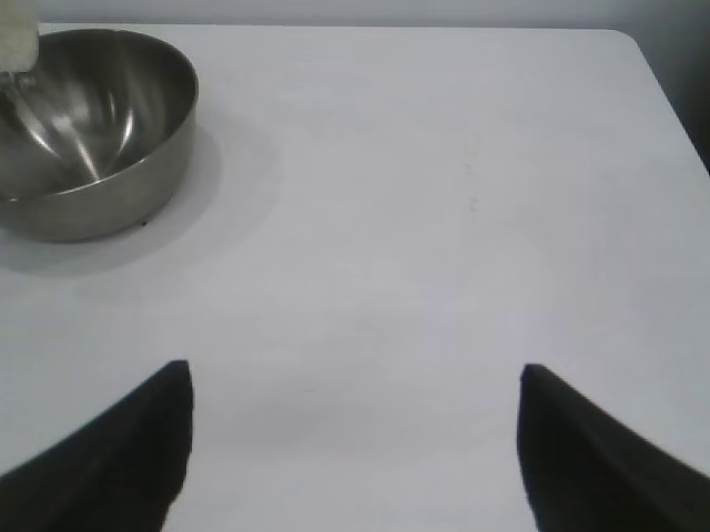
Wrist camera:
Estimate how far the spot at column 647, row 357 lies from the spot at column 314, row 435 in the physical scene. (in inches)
~8.4 inches.
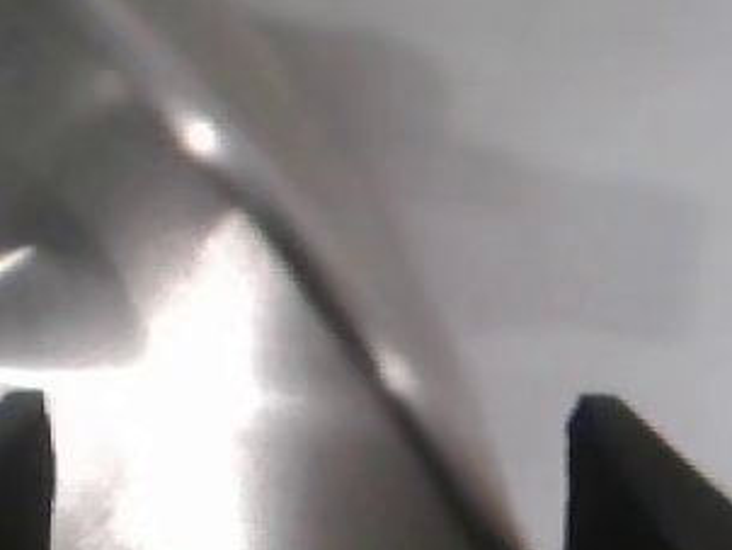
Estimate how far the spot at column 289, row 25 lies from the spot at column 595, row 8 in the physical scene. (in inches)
~1.8 inches.
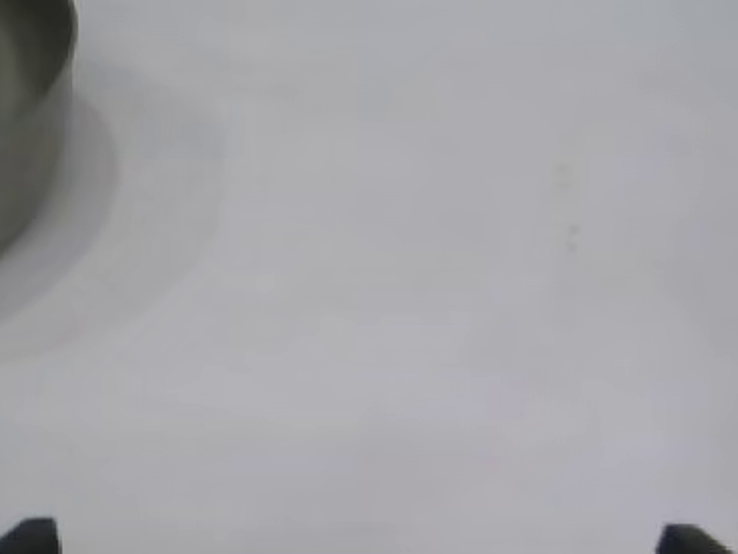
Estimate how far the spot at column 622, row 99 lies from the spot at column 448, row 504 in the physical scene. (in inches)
~9.8 inches.
